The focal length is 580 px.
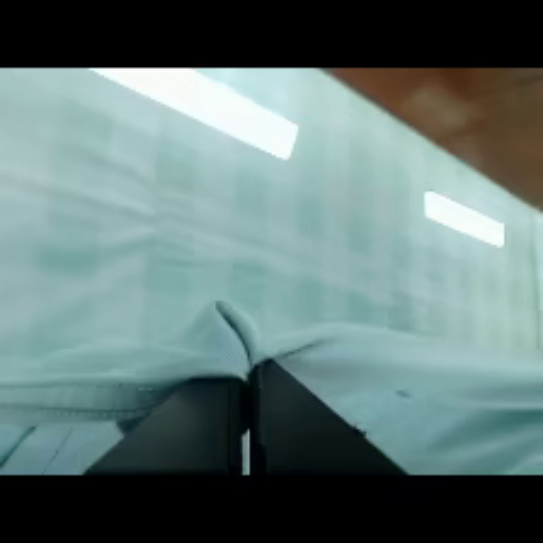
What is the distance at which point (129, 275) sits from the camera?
403 millimetres

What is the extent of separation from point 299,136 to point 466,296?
0.34 meters

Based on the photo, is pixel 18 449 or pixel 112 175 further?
pixel 112 175

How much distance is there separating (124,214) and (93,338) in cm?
8.9

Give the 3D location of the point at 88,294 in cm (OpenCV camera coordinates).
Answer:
(-10.7, 0.9, 38.0)

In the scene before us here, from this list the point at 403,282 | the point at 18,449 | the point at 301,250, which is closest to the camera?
the point at 18,449

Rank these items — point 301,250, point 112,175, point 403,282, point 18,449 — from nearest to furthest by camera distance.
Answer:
point 18,449, point 112,175, point 301,250, point 403,282

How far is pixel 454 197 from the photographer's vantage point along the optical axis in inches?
29.80

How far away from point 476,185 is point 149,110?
0.54 meters

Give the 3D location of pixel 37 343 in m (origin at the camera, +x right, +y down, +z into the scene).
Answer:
(-0.130, 0.038, 0.352)

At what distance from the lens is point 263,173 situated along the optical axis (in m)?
0.51

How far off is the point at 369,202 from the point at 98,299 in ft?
1.12

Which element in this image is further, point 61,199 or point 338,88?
point 338,88

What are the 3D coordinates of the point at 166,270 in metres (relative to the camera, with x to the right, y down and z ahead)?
(-0.063, -0.008, 0.425)

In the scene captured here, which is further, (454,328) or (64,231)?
(454,328)

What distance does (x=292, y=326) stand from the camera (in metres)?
0.51

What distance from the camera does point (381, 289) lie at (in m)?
0.62

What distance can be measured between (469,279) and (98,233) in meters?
0.53

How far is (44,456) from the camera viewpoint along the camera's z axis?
0.34m

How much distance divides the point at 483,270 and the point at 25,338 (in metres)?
0.63

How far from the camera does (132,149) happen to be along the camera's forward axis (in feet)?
1.36

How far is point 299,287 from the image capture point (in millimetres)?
525

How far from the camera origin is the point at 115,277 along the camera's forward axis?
395 mm
